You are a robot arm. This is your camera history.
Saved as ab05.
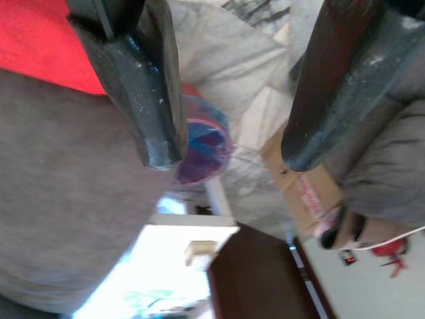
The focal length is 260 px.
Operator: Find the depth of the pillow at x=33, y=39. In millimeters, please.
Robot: 243mm
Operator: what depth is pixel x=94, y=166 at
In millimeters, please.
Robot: 323mm
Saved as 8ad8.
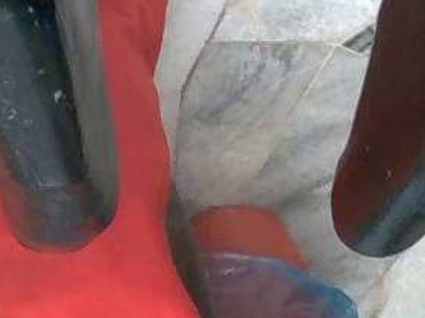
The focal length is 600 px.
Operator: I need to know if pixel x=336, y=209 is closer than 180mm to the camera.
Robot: yes
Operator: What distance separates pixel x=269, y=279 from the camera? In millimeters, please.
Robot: 666mm
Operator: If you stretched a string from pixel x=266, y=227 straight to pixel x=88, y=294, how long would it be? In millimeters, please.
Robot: 587mm
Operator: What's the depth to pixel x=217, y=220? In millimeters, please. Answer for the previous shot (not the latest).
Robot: 953mm
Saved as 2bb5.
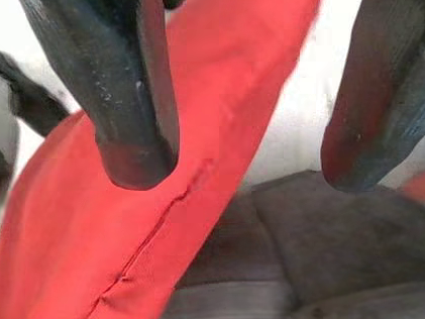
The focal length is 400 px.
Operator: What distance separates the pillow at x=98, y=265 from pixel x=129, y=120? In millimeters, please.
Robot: 122mm
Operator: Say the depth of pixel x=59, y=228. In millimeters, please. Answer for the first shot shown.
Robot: 387mm
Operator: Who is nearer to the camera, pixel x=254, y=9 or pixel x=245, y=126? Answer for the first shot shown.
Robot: pixel x=254, y=9
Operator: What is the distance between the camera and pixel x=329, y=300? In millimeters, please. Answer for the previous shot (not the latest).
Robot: 686mm
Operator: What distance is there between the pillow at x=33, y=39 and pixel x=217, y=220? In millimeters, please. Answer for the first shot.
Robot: 802mm
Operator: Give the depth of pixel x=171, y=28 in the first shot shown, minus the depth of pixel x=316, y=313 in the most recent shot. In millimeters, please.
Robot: -289mm
